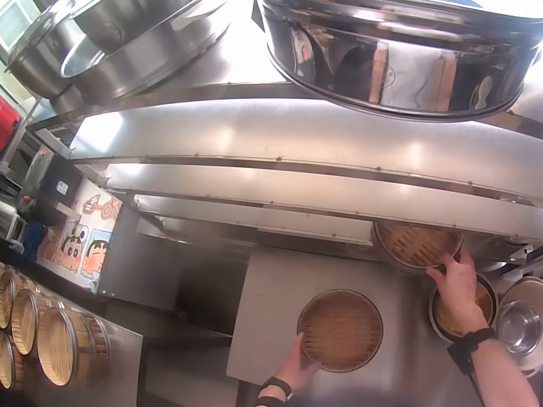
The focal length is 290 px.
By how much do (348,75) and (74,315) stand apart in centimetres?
83.8

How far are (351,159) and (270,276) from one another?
0.526 m

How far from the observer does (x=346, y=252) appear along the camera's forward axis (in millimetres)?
835

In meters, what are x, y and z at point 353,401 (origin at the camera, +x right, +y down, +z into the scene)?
(0.342, 0.907, 1.063)

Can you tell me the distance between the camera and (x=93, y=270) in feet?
3.172

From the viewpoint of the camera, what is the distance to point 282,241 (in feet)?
2.863

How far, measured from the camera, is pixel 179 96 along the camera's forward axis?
0.901 meters

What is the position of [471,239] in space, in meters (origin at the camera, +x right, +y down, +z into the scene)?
(0.484, 0.081, 0.579)

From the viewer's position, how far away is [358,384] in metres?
1.027

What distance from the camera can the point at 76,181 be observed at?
3.868 feet

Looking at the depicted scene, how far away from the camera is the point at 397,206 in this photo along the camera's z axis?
0.525 metres

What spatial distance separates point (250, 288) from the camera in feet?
2.693

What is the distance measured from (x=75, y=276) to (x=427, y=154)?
1.272 metres

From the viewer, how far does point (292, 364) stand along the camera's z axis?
0.561 meters

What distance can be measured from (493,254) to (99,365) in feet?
3.599

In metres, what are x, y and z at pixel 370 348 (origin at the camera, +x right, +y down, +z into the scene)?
(0.244, 0.372, 0.641)
